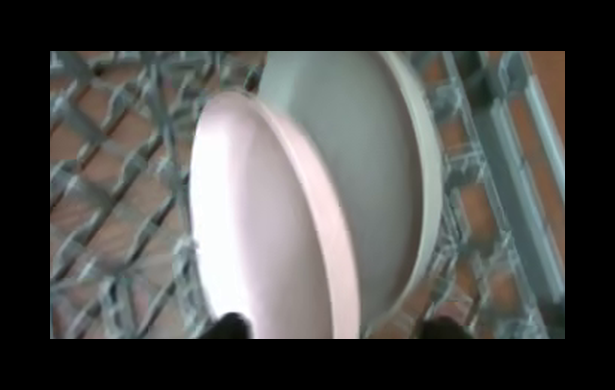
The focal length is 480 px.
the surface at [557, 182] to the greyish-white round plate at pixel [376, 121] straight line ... 16 cm
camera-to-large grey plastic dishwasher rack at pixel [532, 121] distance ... 34 cm
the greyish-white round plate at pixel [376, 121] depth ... 26 cm
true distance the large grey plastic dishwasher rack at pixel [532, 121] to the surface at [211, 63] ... 26 cm
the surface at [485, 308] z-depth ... 39 cm
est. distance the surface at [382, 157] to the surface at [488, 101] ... 18 cm
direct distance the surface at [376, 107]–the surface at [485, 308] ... 23 cm
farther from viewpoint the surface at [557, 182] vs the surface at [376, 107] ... The surface at [557, 182]
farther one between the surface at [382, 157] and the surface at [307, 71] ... The surface at [307, 71]
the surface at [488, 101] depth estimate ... 38 cm
